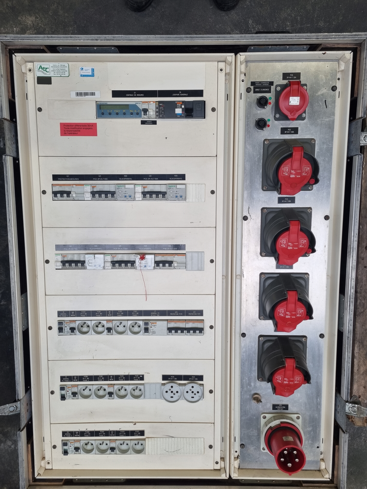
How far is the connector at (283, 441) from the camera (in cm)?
107.2
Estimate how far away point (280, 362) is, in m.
1.019
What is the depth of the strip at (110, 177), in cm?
104.3
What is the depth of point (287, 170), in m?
0.945
